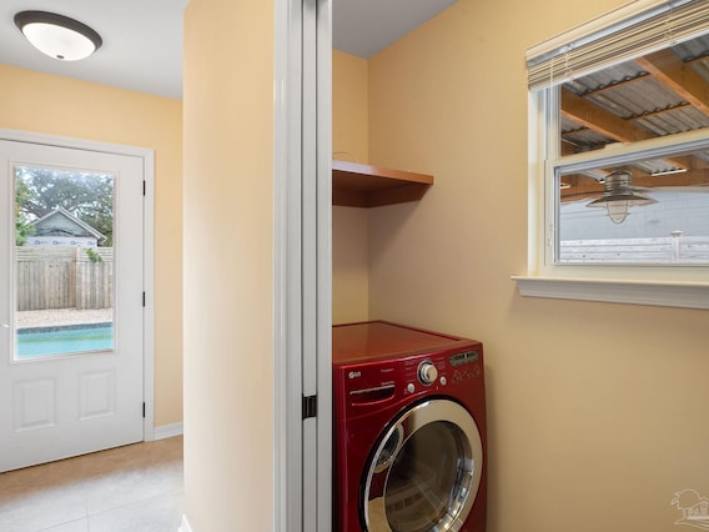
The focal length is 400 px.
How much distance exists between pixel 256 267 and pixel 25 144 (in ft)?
7.73

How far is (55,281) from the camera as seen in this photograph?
2628mm

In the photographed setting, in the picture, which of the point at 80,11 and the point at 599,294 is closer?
the point at 599,294

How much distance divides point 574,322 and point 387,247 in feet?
3.31

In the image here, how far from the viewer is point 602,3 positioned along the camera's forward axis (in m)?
1.32

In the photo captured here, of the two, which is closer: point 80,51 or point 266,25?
point 266,25

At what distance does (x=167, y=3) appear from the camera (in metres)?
1.87

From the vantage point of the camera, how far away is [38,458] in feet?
8.45

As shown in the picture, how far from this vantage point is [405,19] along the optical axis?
6.32ft

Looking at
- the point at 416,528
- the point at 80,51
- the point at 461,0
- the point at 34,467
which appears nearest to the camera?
the point at 416,528

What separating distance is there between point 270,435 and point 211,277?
2.37ft

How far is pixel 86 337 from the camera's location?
2.75 m

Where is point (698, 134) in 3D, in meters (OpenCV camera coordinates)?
(1.00, -0.38, 1.21)

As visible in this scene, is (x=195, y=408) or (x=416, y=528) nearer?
(x=416, y=528)

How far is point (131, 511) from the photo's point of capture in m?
2.15

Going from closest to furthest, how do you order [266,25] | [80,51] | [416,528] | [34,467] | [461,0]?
[266,25], [416,528], [461,0], [80,51], [34,467]

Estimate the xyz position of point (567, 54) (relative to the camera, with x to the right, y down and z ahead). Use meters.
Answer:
(0.73, -0.73, 1.41)

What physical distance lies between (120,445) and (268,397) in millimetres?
2428

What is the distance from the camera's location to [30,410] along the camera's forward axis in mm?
2564

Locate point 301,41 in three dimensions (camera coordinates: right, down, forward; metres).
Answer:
(-0.15, -0.61, 1.09)

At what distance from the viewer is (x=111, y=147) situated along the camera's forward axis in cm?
279

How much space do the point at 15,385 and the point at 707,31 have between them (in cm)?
371

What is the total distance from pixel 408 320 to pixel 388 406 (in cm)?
81
